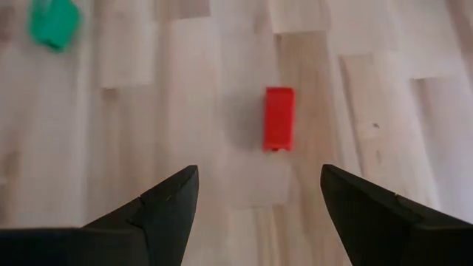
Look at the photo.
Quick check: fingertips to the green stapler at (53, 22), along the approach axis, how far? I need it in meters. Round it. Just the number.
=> 0.08
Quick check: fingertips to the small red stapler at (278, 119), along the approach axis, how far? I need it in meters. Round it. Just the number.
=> 0.04
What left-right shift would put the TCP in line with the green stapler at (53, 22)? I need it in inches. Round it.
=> left by 5
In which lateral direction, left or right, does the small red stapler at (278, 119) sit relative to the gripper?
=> right
